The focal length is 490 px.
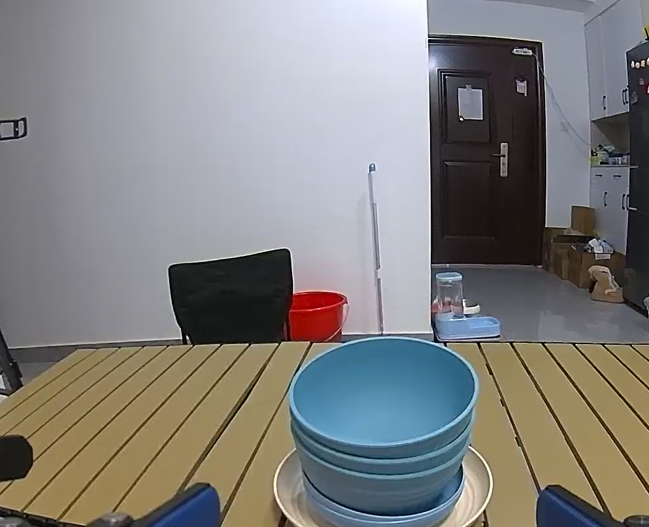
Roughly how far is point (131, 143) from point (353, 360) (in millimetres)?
2141

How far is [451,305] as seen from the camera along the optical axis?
214.9 cm

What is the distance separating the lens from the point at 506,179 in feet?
13.594

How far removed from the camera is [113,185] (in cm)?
225.2

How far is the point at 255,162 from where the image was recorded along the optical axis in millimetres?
2130

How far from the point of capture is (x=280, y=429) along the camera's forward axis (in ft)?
1.823

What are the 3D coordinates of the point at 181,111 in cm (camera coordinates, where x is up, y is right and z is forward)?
(72.9, -66.7, 214.0)

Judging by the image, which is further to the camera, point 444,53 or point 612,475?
point 444,53

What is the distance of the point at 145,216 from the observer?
7.388 ft

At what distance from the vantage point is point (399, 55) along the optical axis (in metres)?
1.962

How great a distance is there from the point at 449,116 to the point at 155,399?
4.028 metres

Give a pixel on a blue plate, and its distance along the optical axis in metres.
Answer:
[380, 526], 0.318 metres

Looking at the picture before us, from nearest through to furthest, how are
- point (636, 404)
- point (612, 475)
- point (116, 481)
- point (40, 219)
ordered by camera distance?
point (612, 475) → point (116, 481) → point (636, 404) → point (40, 219)

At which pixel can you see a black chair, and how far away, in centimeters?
[231,295], 138.0 centimeters

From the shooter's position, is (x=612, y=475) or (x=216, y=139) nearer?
(x=612, y=475)

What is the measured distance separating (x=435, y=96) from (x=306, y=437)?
4267 millimetres

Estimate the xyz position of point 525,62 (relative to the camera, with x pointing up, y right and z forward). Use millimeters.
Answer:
(1946, 1737, 3948)

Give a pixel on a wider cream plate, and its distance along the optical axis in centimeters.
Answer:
(289, 490), 40.1 centimeters

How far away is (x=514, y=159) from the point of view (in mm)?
4108

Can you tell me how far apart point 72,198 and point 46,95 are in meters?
0.618
